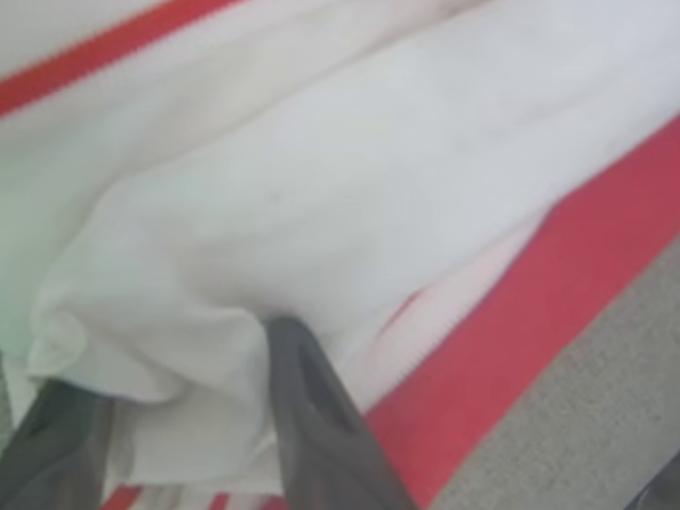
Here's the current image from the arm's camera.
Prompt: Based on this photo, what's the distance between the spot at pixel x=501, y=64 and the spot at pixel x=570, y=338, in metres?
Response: approximately 0.06 m

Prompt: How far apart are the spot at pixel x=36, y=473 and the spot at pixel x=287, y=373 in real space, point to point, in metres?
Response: approximately 0.04 m

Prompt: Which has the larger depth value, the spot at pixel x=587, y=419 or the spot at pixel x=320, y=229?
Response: the spot at pixel x=587, y=419

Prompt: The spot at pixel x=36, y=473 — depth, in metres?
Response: approximately 0.07 m

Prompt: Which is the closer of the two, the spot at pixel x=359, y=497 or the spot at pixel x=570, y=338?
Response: the spot at pixel x=359, y=497

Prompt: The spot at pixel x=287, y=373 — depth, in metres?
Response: approximately 0.09 m

